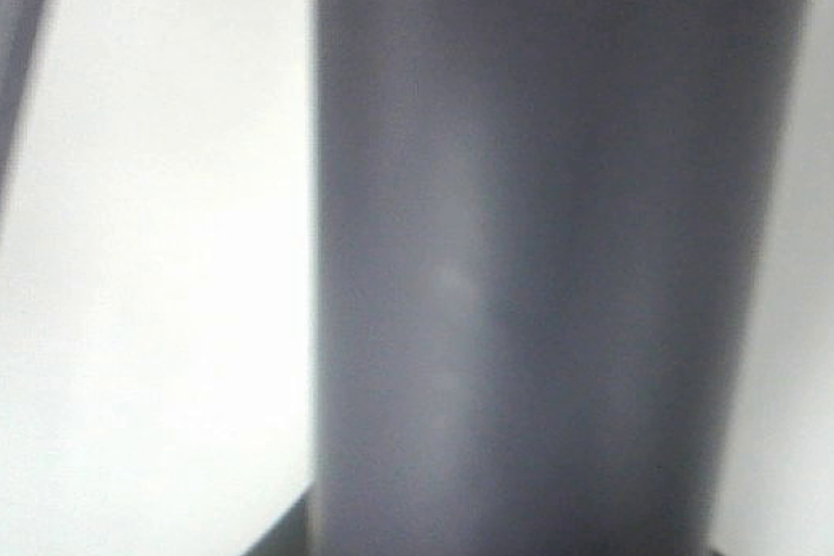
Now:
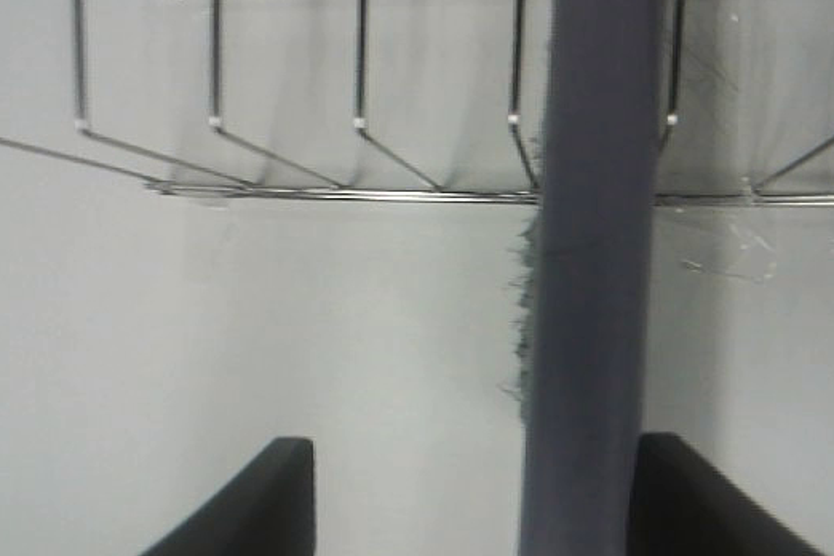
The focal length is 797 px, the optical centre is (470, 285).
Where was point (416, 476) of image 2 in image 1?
[822, 248]
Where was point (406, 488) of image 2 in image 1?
[803, 258]
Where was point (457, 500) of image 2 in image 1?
out of view
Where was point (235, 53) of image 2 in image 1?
out of view
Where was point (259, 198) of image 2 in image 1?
out of view
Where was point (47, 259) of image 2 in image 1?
out of view
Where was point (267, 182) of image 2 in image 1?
out of view
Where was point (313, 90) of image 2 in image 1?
out of view
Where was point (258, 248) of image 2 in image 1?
out of view
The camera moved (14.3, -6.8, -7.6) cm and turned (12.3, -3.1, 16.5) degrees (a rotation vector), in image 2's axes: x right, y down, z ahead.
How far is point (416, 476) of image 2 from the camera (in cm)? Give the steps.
In image 1: (822, 248)
Lens distortion: small
Corrected for the turn = (822, 248) rotated by (-12.3, 3.1, -16.5) degrees = (873, 311)
Shift in x = 873 - 416 = 457 px
Pixels from centre = 873 - 470 = 403 px
Depth = (focal length * move right - pixels from centre * move ahead) / shift = (797 * 14.3 - 403 * (-7.6)) / 457 = (11397.1 - (-3062.8)) / 457 = 14459.9 / 457 = 31.6 cm
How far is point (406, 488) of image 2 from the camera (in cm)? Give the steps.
In image 1: (803, 258)
Lens distortion: small
Corrected for the turn = (803, 258) rotated by (-12.3, 3.1, -16.5) degrees = (858, 326)
Shift in x = 858 - 406 = 452 px
Pixels from centre = 858 - 470 = 388 px
Depth = (focal length * move right - pixels from centre * move ahead) / shift = (797 * 14.3 - 388 * (-7.6)) / 452 = (11397.1 - (-2948.8)) / 452 = 14345.9 / 452 = 31.7 cm
